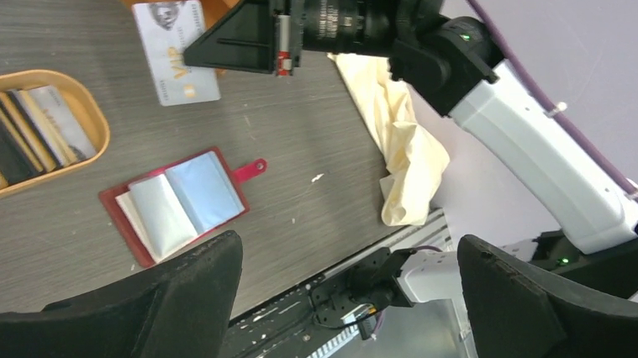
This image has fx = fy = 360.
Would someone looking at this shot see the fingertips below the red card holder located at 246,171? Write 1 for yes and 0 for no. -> 1
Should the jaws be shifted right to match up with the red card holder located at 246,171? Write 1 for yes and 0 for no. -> 0
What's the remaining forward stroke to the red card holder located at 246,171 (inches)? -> 11.5 inches
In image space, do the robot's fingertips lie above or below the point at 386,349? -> above
